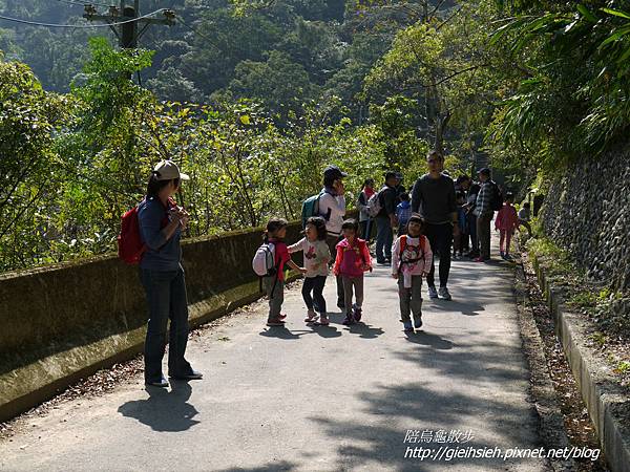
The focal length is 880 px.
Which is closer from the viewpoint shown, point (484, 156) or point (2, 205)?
point (2, 205)

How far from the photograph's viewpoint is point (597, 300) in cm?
913

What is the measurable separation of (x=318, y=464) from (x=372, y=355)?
10.1ft

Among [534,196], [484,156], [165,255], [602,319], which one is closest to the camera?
[165,255]

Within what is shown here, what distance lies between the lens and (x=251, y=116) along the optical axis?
629 inches

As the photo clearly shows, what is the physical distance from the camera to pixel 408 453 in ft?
16.9

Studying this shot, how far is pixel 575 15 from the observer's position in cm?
616

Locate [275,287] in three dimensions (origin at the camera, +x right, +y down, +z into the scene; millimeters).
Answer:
(-434, 573, 9719)

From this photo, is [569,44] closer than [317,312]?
Yes

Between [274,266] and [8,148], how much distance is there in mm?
3453

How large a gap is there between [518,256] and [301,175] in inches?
203

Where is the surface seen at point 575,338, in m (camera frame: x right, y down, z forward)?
(2.21, 0.87, 7.47)

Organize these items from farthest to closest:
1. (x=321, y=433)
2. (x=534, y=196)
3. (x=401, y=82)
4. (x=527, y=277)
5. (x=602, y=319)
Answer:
1. (x=401, y=82)
2. (x=534, y=196)
3. (x=527, y=277)
4. (x=602, y=319)
5. (x=321, y=433)

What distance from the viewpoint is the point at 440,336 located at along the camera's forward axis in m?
8.97

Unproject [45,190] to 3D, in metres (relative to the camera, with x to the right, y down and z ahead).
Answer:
(-3.67, -0.62, 11.99)

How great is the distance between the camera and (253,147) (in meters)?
16.6

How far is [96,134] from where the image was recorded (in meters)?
12.6

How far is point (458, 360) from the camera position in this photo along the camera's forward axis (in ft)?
25.5

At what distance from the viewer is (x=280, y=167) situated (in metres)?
18.7

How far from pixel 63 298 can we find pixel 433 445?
3385 mm

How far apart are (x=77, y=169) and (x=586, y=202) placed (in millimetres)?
7688

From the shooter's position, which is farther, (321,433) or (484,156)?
(484,156)

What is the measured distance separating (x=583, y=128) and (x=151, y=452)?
32.2 ft
